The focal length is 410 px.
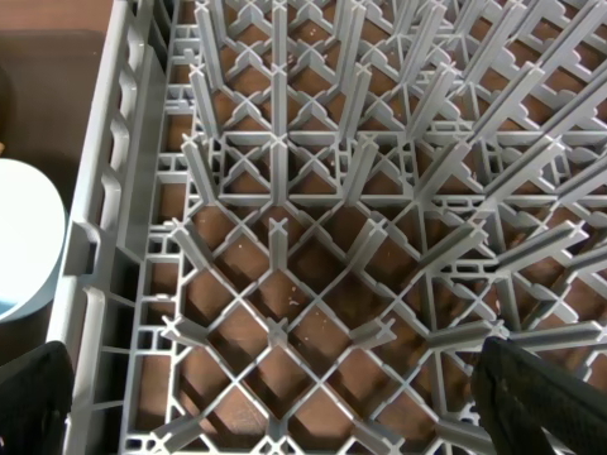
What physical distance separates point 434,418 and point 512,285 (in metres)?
0.109

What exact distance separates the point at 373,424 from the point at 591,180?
219 millimetres

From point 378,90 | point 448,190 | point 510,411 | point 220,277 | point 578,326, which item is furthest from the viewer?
point 378,90

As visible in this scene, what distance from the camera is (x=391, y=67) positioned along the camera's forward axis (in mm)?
360

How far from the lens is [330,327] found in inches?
11.42

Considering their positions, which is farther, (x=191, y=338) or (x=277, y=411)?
(x=277, y=411)

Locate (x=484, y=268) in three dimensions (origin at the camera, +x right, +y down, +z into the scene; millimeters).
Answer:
(128, 29, 304)

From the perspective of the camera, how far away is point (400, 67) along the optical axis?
0.361m

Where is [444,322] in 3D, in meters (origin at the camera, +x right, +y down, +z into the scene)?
(0.096, 0.066, 0.293)

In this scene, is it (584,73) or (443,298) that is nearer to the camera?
(443,298)

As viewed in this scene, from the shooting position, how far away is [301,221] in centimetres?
30.9

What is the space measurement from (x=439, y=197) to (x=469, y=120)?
0.249 ft

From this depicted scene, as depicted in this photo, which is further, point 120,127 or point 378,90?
point 378,90

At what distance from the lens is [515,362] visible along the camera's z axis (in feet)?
0.274

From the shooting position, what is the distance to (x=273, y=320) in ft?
0.956

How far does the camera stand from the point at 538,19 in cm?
37.2

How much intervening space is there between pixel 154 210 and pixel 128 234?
4.4 cm

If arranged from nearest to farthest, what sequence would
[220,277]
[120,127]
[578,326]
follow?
[578,326]
[120,127]
[220,277]

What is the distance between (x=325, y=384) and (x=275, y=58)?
0.792 ft

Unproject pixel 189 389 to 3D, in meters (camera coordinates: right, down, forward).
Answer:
(-0.078, 0.111, 0.274)

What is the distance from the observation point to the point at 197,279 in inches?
11.67

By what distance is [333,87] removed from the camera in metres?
0.347

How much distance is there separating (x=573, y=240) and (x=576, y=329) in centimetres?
4.6
